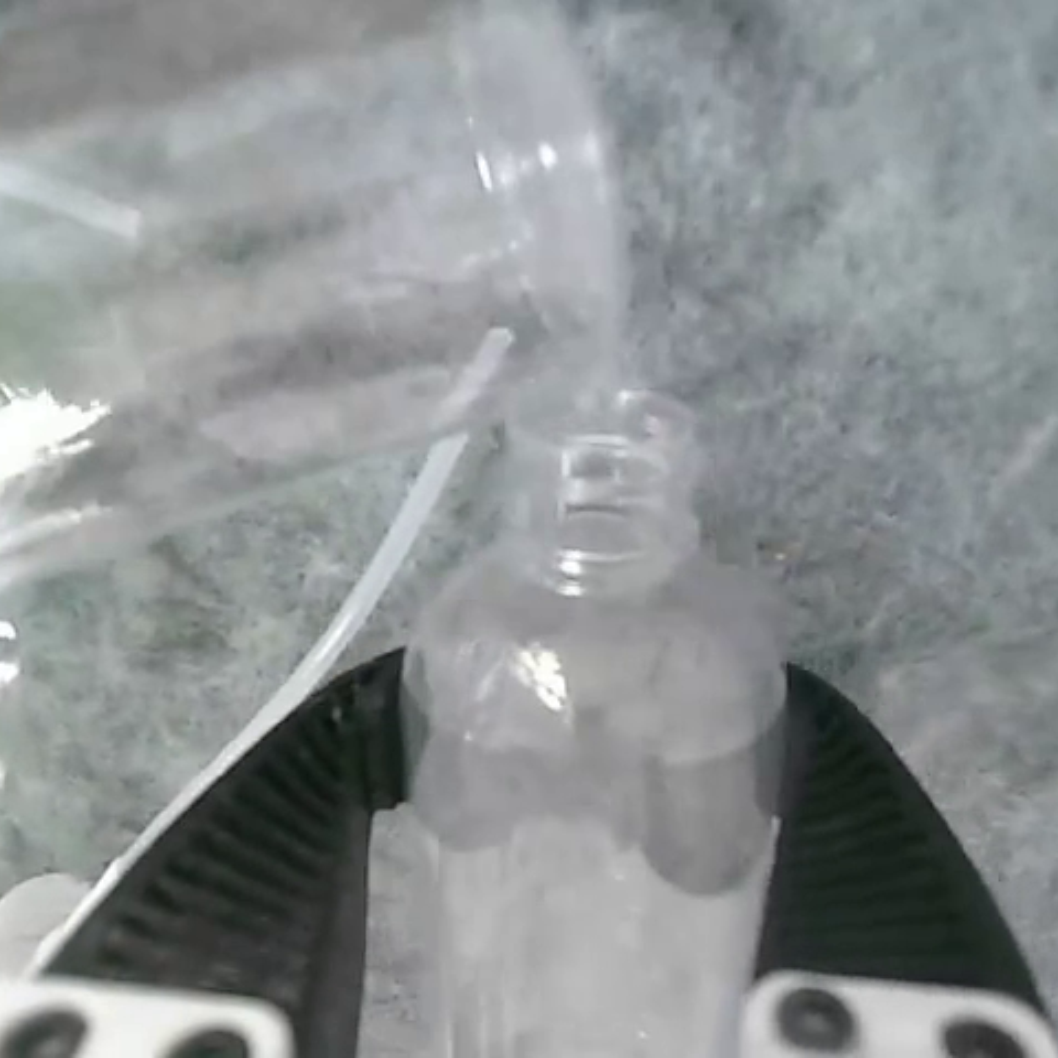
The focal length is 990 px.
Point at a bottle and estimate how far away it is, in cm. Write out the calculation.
Location: (596, 677)
Edge pixels: (406, 724), (779, 724)
Apparent span = 779 - 406 = 373 px
Actual span ≈ 4.5 cm
Depth = focal length · actual span / apparent span = 990 · 4.5 / 373 = 11.9 cm
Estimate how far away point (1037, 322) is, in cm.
11.6
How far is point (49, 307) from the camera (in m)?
0.114
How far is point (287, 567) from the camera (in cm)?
12.8
